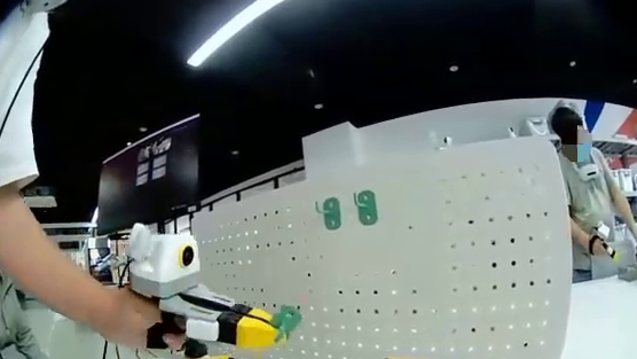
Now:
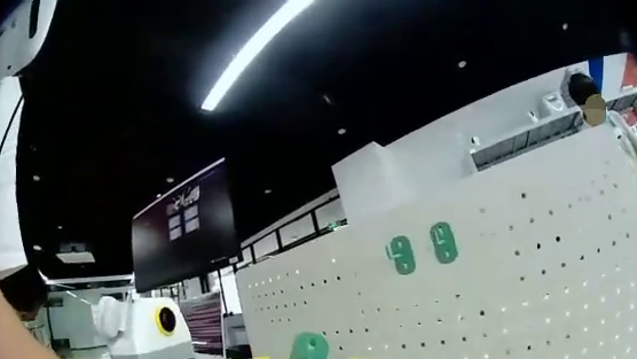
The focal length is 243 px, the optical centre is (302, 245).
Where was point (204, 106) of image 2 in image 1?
[190, 61]
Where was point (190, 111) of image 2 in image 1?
[175, 65]
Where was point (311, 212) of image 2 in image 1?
[274, 179]
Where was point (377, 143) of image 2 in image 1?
[351, 124]
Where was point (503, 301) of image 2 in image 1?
[414, 265]
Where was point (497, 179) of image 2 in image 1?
[423, 163]
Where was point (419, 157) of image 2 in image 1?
[390, 146]
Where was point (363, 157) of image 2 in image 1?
[335, 135]
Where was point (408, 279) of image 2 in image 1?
[334, 234]
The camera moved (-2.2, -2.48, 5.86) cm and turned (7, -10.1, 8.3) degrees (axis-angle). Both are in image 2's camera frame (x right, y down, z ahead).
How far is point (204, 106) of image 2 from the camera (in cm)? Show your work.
Same point in image 1: (190, 61)
Lens distortion: too large to triangulate
Depth by eye ≈ 160.8 cm
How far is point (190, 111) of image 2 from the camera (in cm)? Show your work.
Same point in image 1: (175, 65)
Lens distortion: too large to triangulate
Depth by eye ≈ 191.6 cm
